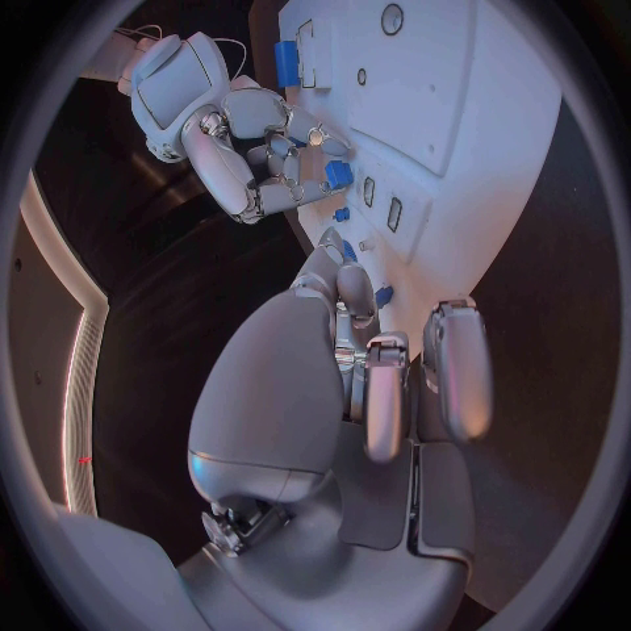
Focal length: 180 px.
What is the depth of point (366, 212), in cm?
17.3
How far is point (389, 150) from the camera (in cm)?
11.7
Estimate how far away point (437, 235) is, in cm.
11.1
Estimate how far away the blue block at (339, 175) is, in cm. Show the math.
Physical size ≈ 2.5 cm
Edges: (334, 161), (343, 187)
Size in pixels = √((343 − 334)² + (187 − 161)²) = 28 px
Depth = focal length × physical size ÷ size in pixels = 180 × 2.5 ÷ 28 = 16.1 cm
